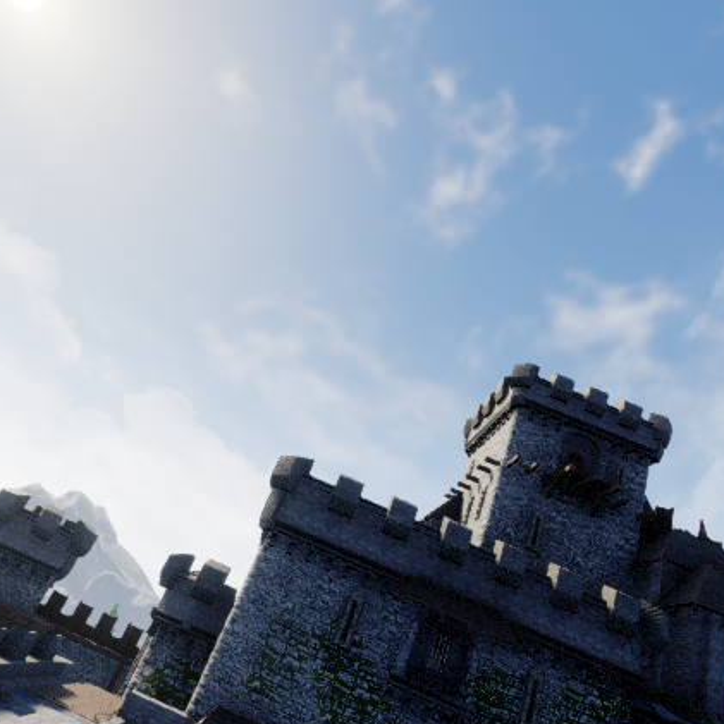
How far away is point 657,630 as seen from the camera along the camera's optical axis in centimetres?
2701

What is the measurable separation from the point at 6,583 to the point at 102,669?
8.63 m

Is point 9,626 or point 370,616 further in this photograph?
point 9,626

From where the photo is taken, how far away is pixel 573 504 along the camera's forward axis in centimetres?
3647

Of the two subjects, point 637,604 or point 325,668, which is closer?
point 325,668

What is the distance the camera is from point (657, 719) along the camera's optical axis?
24845mm

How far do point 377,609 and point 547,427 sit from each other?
1942 cm

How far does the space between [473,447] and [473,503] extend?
7406 millimetres

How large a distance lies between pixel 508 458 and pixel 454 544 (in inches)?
461

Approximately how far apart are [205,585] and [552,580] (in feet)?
59.8

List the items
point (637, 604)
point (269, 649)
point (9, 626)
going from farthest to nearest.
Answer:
1. point (9, 626)
2. point (637, 604)
3. point (269, 649)

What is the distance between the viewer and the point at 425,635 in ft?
85.3

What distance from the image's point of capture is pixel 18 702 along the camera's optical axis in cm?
1709

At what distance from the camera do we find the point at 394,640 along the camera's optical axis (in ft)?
82.9

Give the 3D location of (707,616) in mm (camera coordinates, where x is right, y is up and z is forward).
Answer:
(17827, -13414, 28459)

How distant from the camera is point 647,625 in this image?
27.4 m

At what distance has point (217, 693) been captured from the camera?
2283cm

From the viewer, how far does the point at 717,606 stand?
1127 inches

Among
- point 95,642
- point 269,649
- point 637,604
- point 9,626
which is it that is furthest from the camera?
point 95,642

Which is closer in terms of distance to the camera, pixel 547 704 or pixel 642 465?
pixel 547 704

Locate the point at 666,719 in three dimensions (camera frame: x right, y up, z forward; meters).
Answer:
(13.93, -16.60, 24.66)

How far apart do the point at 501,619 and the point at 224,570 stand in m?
14.8

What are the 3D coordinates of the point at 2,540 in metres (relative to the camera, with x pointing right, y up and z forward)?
(-23.80, -12.02, 34.03)
